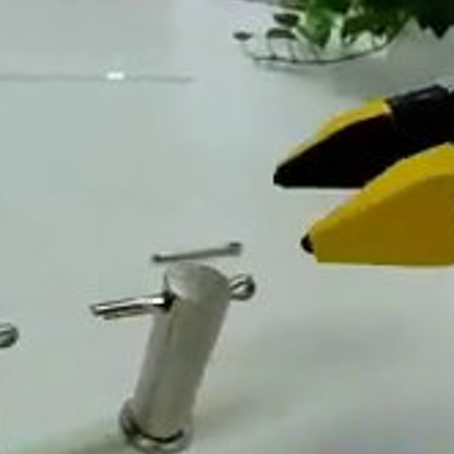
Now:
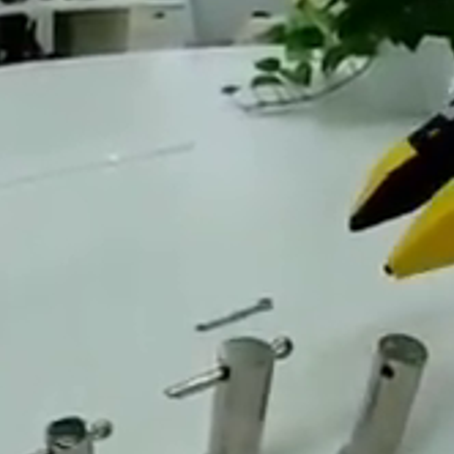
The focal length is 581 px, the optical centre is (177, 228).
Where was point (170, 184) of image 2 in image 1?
[160, 112]
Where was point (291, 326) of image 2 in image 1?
[255, 272]
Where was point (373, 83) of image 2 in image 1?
[389, 62]
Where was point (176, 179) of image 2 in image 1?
[167, 108]
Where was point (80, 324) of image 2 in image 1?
[28, 230]
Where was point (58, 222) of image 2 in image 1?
[33, 126]
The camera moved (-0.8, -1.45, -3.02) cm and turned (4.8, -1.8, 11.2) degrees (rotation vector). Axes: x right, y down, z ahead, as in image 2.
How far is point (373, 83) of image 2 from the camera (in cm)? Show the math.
In image 1: (389, 62)
Lens distortion: too large to triangulate
Depth by eye ≈ 80.7 cm
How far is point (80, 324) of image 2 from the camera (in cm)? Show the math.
In image 1: (28, 230)
Lens distortion: small
Without the rotation = (28, 230) rotated by (-4.8, 1.8, -11.2) degrees = (54, 305)
Parallax in x = 54 - 80 = -26 px
Pixels from centre = 54 - 177 = -123 px
Depth = (focal length × move right - pixels from centre × move ahead) / parallax = (581 × (-0.8) - (-123) × (-3.02)) / (-26) = (-464.8 - 371.46) / (-26) = -836.26 / (-26) = 32.2 cm
